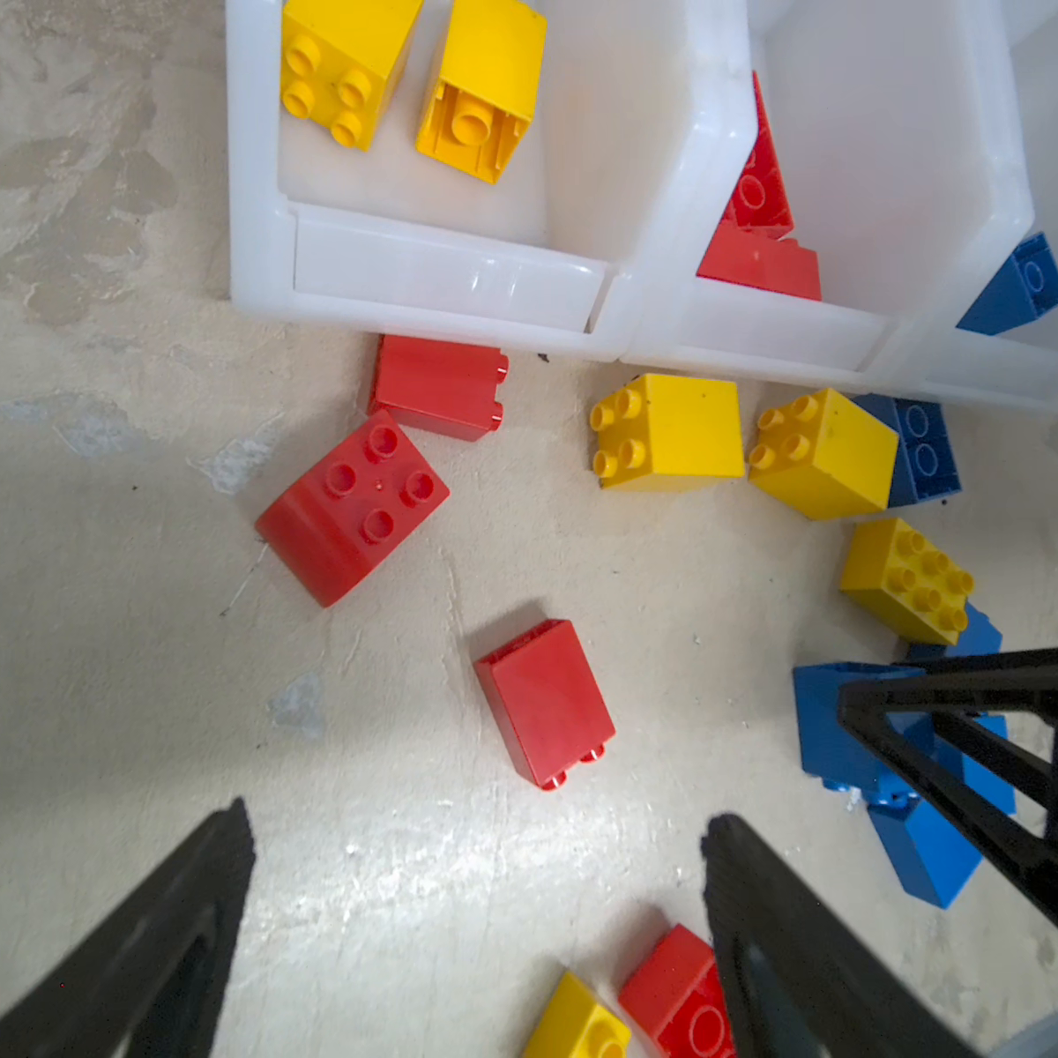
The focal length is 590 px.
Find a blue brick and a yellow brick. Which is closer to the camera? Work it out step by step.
Blue brick: at (1029, 288), depth ≈ 25.2 cm
Yellow brick: at (670, 431), depth ≈ 19.3 cm
Comparison: 19.3 < 25.2
Closer: yellow brick
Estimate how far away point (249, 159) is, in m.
0.13
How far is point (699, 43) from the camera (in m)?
0.16
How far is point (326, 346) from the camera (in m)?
0.19
